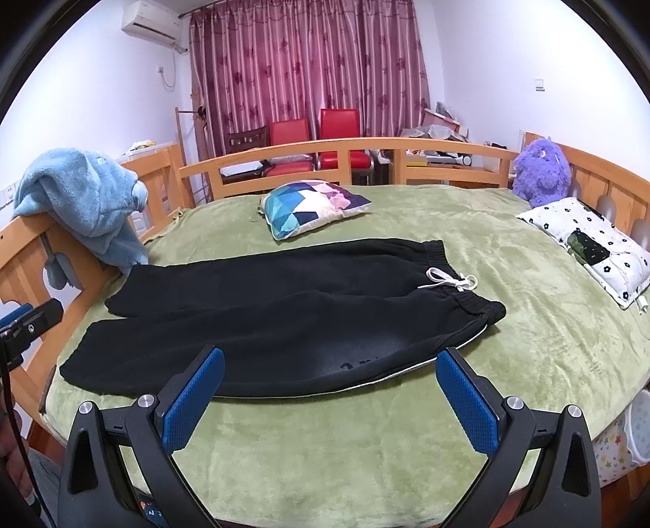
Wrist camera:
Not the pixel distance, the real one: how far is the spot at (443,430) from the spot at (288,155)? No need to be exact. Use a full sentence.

Taking depth into account, the spot at (443,430) and the spot at (288,155) are 1.17 metres apart.

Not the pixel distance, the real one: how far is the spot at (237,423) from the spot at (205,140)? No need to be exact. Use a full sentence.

Taking depth into account, the spot at (237,423) and the spot at (205,140) are 2.76 metres apart.

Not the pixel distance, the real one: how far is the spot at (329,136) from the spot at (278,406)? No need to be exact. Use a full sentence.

Taking depth into account, the spot at (329,136) and the spot at (278,406) are 2.21 metres apart.

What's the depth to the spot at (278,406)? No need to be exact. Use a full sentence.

The picture puts the spot at (278,406) at a depth of 0.32 metres.

